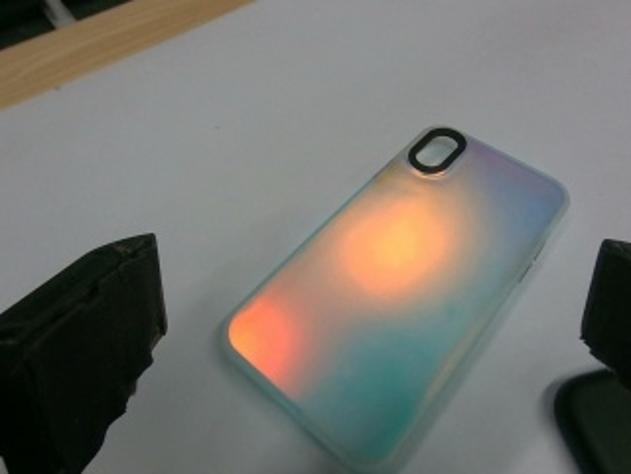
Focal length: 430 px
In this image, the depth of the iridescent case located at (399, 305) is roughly sixteen centimetres.
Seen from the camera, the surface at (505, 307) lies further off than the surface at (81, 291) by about ten centimetres.
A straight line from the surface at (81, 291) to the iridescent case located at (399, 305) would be twelve centimetres long.
